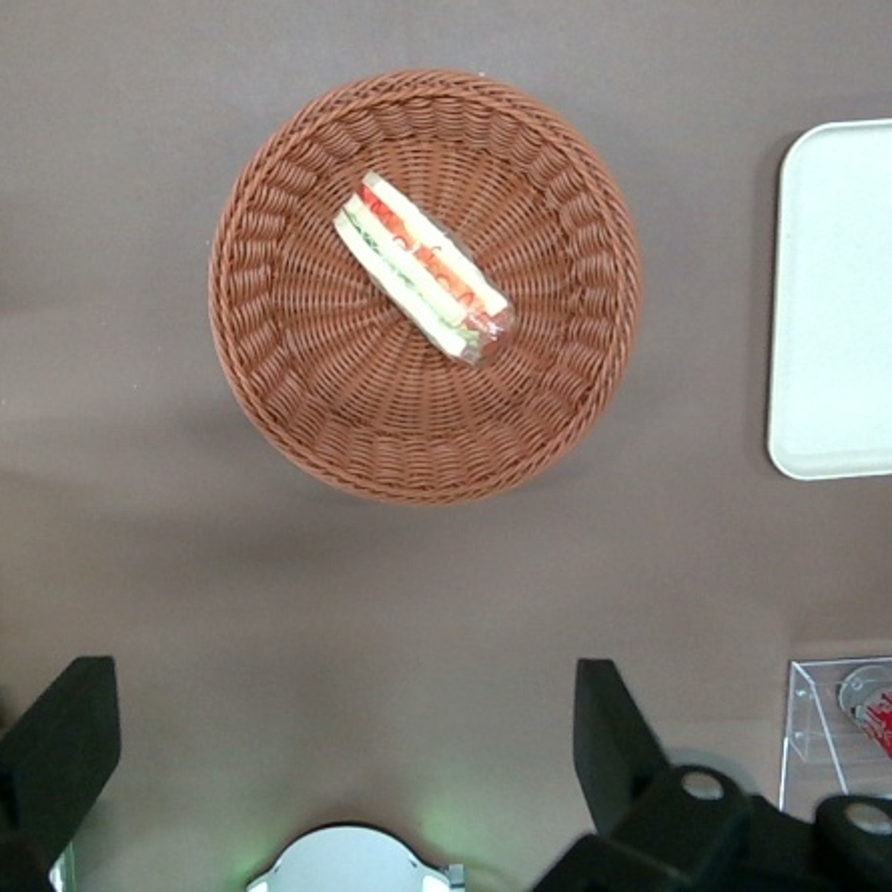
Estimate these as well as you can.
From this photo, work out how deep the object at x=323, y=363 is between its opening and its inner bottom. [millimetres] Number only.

48

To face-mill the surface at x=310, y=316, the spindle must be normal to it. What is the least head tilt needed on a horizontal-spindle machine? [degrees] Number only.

87

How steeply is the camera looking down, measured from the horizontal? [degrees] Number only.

73

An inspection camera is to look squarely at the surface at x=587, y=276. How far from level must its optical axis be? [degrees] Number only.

29

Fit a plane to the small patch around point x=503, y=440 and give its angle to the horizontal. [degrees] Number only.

52

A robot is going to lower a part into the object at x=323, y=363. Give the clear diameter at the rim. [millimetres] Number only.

273

